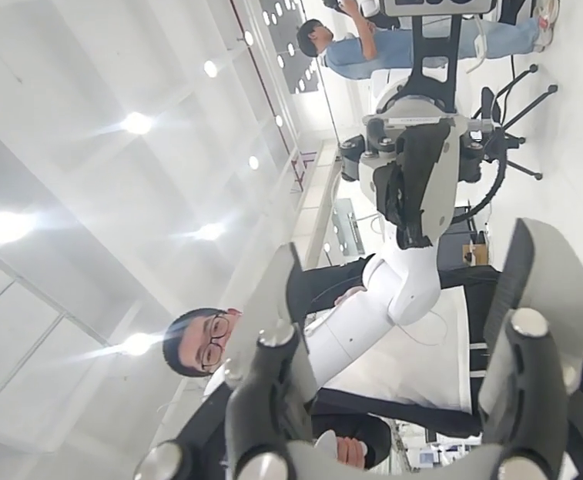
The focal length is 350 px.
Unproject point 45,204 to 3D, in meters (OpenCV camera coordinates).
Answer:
(-2.198, -0.342, 4.168)

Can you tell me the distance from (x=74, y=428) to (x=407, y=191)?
4803 millimetres

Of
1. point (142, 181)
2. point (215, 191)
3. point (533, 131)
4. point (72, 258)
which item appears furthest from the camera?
point (215, 191)

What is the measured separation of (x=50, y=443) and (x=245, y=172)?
380.3cm

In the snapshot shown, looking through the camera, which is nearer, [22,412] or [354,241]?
[22,412]

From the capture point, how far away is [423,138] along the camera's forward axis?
5.50 inches

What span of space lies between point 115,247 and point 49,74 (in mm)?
1770

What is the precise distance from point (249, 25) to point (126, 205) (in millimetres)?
3819

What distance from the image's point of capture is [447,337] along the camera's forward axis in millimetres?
731

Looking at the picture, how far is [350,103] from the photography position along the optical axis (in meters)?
6.59

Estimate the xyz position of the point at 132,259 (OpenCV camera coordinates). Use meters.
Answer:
(-1.669, 0.224, 4.612)

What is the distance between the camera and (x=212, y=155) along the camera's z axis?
5.48m

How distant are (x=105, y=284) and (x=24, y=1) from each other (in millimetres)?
2771

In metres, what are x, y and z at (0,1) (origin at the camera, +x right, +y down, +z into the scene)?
(-2.415, -2.113, 3.940)

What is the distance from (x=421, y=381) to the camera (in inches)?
28.59

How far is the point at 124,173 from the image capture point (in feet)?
15.24

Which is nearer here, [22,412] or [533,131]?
[533,131]

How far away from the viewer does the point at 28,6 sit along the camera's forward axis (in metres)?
4.12

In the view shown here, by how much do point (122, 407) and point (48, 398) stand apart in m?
0.67

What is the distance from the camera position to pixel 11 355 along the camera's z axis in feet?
12.73

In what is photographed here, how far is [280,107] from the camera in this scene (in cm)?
672.0

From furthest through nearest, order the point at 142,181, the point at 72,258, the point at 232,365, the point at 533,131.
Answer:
the point at 142,181
the point at 72,258
the point at 533,131
the point at 232,365

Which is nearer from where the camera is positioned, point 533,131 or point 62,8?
point 533,131
